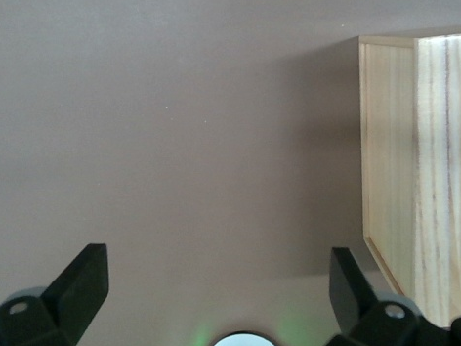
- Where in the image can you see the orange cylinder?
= Not in the image.
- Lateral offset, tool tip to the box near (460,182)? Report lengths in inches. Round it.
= right by 10
